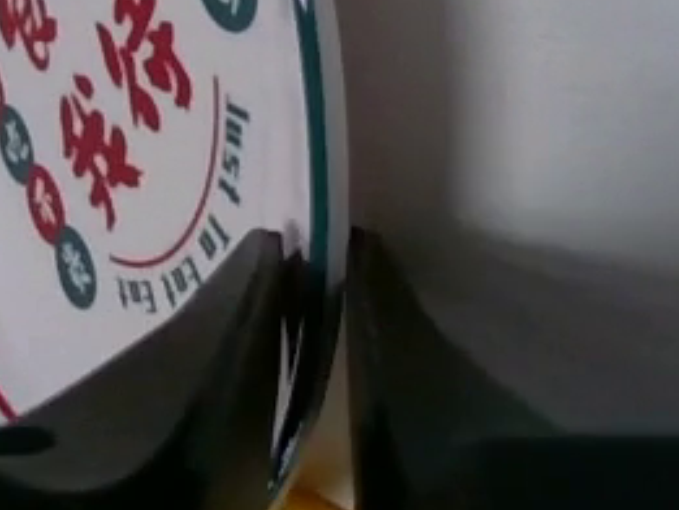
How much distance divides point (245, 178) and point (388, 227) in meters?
0.028

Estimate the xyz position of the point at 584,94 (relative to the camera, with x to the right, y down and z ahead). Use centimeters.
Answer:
(2.8, -1.8, 11.3)

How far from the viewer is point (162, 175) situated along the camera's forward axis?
182 millimetres

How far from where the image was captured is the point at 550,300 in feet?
0.415

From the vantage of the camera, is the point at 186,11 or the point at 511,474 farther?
the point at 186,11

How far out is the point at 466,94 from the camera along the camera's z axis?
12.7 centimetres

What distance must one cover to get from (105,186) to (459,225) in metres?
0.091

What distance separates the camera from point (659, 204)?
0.110 m

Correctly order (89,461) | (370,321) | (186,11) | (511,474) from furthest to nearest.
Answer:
(186,11) > (370,321) > (89,461) > (511,474)

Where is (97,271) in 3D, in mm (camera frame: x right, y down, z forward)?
(-50, 3, 214)

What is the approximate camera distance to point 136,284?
0.663ft

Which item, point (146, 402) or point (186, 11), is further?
point (186, 11)

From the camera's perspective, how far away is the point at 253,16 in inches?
5.74

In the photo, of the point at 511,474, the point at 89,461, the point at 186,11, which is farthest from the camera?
the point at 186,11

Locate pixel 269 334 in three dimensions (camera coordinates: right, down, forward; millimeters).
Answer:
(-8, 9, 119)

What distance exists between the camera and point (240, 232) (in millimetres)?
167

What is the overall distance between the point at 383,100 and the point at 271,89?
1.9 centimetres

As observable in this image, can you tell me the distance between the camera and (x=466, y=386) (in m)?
0.090

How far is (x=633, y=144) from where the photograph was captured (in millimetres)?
110

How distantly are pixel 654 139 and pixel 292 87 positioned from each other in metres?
0.055

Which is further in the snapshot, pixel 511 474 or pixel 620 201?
pixel 620 201

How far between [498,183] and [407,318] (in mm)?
28
